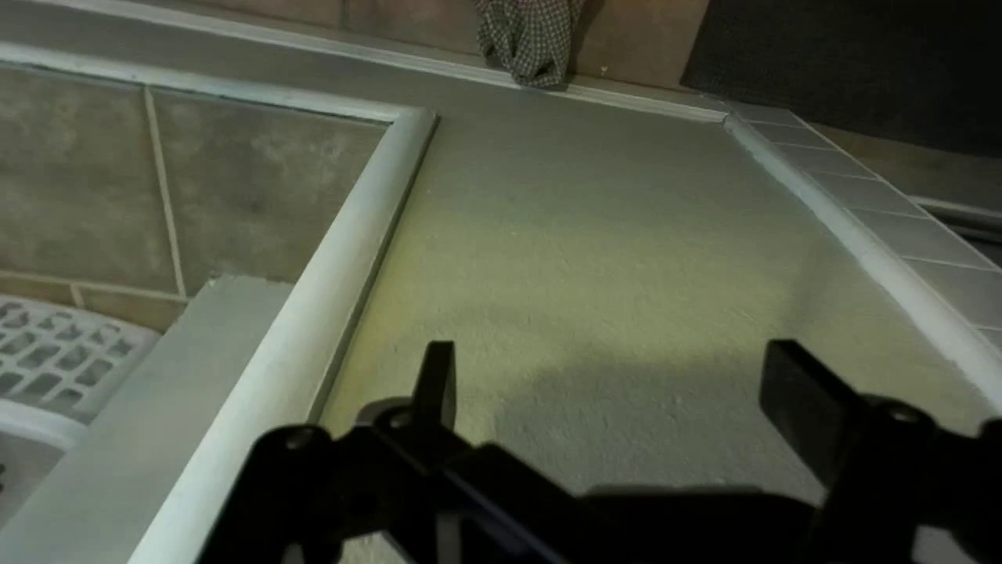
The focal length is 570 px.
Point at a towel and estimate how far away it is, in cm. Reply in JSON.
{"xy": [531, 38], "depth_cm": 93.4}
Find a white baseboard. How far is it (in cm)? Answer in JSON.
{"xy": [649, 103], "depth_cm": 94.0}
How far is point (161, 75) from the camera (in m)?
0.674
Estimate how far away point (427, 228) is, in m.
0.480
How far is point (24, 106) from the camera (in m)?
0.696
